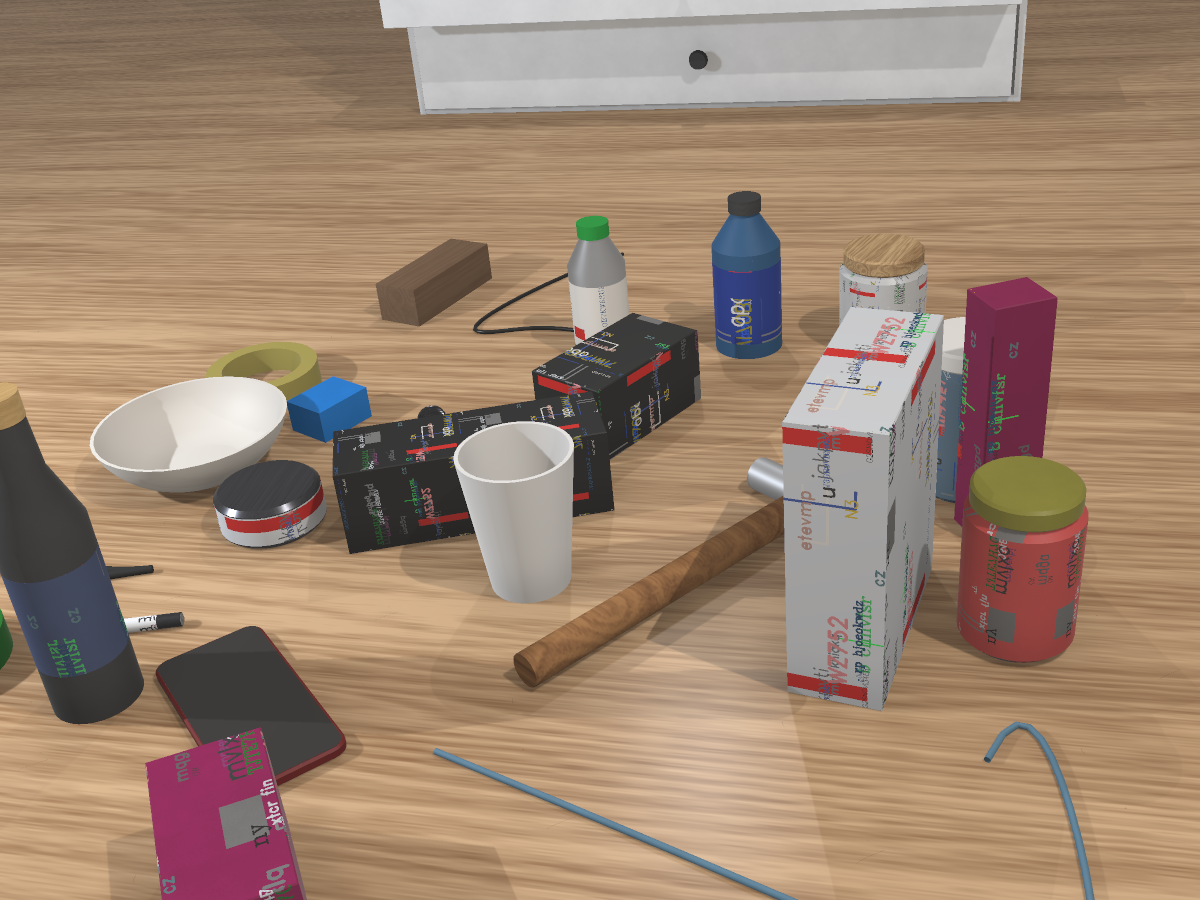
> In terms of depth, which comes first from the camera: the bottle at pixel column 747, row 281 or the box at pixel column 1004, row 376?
The box
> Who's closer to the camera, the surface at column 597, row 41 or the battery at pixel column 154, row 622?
The battery at pixel column 154, row 622
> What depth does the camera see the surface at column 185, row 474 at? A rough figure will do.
Approx. 107 cm
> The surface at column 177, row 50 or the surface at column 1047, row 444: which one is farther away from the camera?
The surface at column 177, row 50
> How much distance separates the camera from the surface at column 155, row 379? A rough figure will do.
Approx. 132 cm
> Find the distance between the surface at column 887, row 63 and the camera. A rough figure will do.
Approx. 187 cm
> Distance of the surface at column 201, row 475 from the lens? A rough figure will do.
Approx. 108 cm
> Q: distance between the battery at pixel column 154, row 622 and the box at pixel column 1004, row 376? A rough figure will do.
Approx. 62 cm
